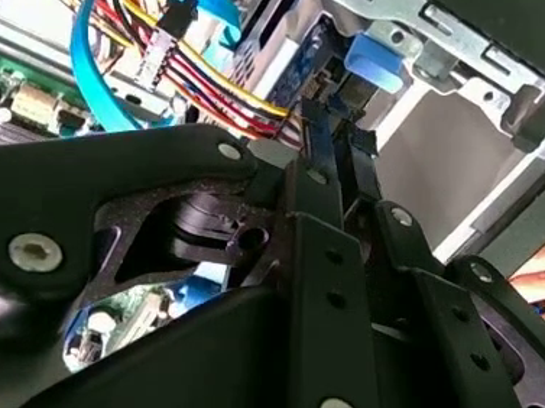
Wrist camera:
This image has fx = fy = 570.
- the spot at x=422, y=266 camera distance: 11 centimeters.
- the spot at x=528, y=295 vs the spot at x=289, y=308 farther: The spot at x=528, y=295.
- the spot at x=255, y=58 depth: 20 centimeters.
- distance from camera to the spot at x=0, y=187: 8 centimeters.
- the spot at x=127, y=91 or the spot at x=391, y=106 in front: The spot at x=391, y=106.
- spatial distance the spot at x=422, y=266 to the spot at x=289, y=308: 4 centimeters.
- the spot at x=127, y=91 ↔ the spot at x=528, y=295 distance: 32 centimeters.
